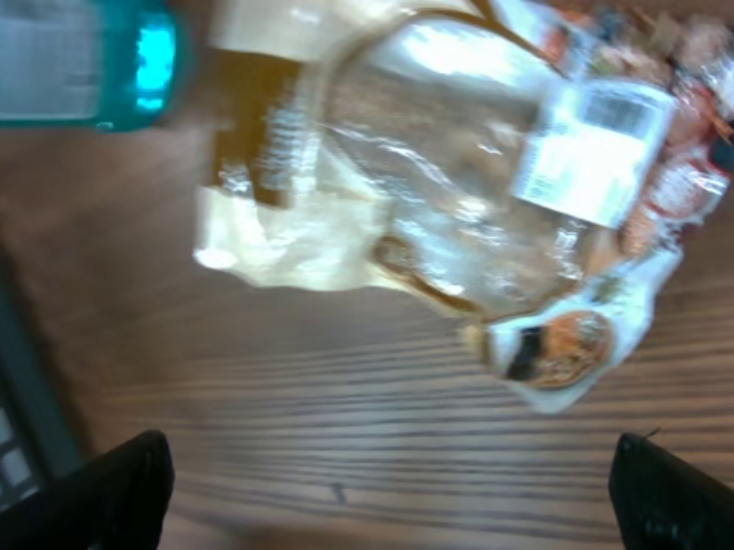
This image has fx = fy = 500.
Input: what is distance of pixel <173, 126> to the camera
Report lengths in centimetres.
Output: 30
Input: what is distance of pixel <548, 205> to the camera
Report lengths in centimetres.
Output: 19
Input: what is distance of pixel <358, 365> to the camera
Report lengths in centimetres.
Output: 29
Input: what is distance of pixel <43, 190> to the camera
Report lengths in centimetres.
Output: 38
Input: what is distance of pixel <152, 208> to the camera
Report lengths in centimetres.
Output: 33
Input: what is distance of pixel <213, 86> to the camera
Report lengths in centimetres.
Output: 28
